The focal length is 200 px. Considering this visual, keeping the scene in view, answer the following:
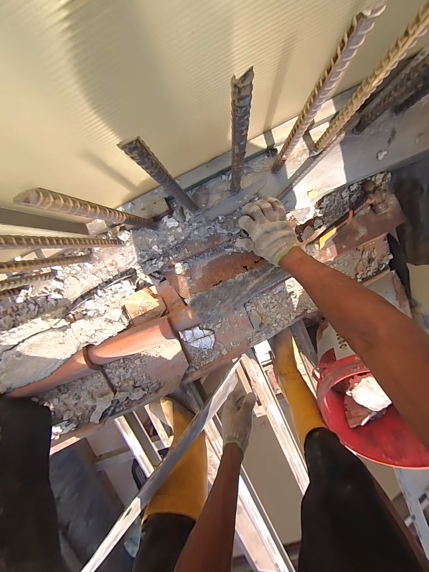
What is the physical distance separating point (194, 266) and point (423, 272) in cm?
88.6

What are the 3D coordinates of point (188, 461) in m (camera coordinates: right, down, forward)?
(-0.080, 0.538, 0.612)

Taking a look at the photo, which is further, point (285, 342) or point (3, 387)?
point (285, 342)

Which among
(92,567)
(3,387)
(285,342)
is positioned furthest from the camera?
(285,342)

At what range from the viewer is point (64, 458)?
1137 mm

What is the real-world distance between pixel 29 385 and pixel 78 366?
0.367ft

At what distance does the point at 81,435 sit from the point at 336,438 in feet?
2.201

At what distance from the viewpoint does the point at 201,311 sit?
56.2 cm

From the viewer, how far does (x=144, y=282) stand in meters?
0.589

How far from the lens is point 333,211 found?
0.682 metres

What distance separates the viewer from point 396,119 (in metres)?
0.448

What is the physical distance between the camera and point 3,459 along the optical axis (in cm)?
40.8

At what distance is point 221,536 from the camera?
31.3 centimetres

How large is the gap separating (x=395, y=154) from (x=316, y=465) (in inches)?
30.96

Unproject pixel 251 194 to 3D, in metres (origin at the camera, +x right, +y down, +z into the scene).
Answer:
(0.091, -0.227, 0.492)

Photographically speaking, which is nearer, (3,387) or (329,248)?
(3,387)

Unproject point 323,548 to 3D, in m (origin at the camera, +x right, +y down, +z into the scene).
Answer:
(0.211, 0.510, 0.386)

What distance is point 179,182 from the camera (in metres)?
0.470

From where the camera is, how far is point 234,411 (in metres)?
0.490

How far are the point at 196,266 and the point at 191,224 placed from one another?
0.131 metres

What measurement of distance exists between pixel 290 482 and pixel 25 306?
1.197 metres

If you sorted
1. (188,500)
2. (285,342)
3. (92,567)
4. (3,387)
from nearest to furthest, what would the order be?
(92,567)
(3,387)
(188,500)
(285,342)

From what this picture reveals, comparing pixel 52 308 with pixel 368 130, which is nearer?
pixel 368 130
